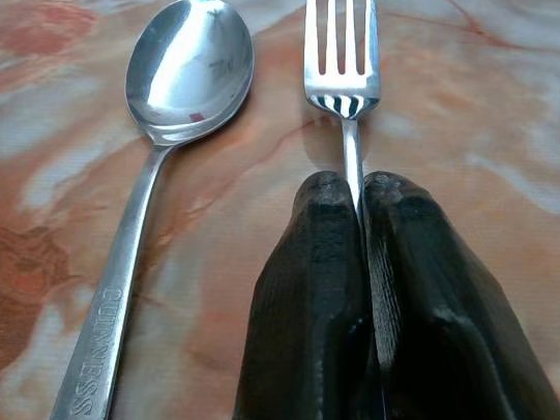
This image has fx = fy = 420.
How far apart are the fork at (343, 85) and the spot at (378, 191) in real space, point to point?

~1.8 in

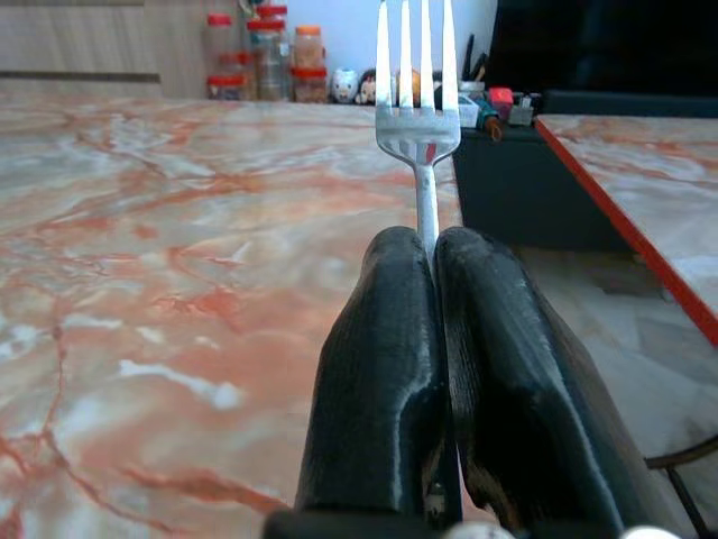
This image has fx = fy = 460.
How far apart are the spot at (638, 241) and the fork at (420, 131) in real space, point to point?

~12.8 in

